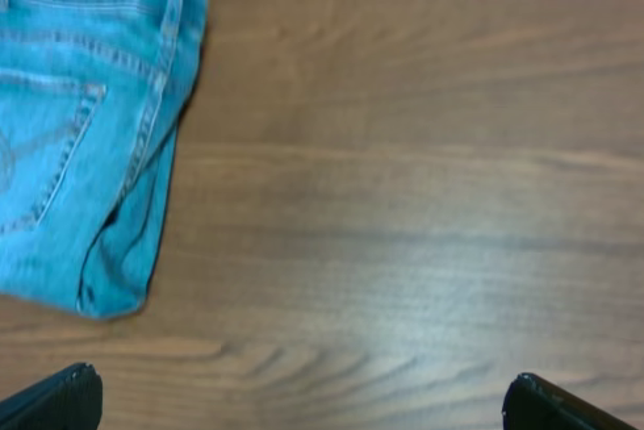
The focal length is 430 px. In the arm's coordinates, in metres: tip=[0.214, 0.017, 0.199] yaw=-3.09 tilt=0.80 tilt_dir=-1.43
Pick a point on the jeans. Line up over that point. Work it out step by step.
Jeans: pixel (25, 188)
Spot straight below the gripper: (330, 389)
Offset right in the picture: about -0.227 m
Offset up in the picture: about 0.139 m
Picture right, in the arm's axes = (cos(yaw), sin(yaw)) = (cos(-3.09), sin(-3.09)) = (-0.999, -0.052)
Picture up, in the arm's axes = (-sin(yaw), cos(yaw)) = (0.052, -0.999)
Move = offset right * picture right + offset up * picture up = -0.227 * (-0.999, -0.052) + 0.139 * (0.052, -0.999) = (0.234, -0.127) m
New position = tip + move = (0.214, 0.017) + (0.234, -0.127) = (0.448, -0.110) m
Length of the move = sqrt(0.234^2 + (-0.127)^2) = 0.266 m
Lined up to begin with (within 0.02 m)? 0.266 >= 0.02, so no
